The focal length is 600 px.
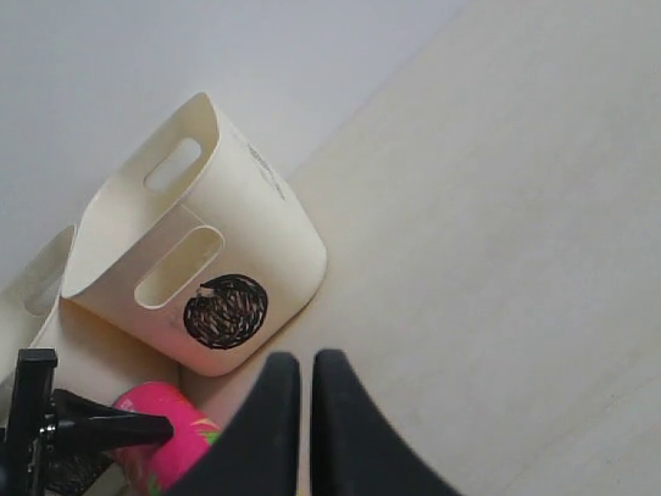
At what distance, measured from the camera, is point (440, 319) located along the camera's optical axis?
0.39 meters

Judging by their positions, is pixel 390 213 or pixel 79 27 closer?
pixel 390 213

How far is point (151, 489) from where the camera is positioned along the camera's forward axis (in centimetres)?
36.1

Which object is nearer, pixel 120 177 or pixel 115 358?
pixel 115 358

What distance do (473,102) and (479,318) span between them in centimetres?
23.7

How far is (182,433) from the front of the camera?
386mm

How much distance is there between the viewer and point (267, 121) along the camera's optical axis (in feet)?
2.15

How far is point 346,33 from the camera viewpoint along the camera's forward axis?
25.05 inches

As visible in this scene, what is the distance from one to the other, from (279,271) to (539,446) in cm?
23.9

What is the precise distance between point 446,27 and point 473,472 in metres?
0.51

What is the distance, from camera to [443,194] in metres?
0.47

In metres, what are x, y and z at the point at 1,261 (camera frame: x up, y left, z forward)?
(-0.014, 0.356, 0.643)

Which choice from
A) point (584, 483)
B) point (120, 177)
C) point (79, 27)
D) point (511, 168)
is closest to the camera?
point (584, 483)

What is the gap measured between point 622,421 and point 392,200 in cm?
28.0

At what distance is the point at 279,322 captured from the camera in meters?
0.49

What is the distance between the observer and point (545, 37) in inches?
20.32

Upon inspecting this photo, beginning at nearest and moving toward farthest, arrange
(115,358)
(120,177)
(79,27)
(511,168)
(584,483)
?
(584,483) → (511,168) → (115,358) → (79,27) → (120,177)

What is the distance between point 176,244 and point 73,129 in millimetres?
262

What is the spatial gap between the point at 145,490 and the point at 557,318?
0.852 ft

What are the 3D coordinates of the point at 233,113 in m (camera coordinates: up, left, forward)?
(0.145, 0.105, 0.641)

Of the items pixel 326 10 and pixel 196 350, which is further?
pixel 326 10

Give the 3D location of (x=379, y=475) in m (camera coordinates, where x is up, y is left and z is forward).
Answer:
(-0.028, -0.006, 0.076)

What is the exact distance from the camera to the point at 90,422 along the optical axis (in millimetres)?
356
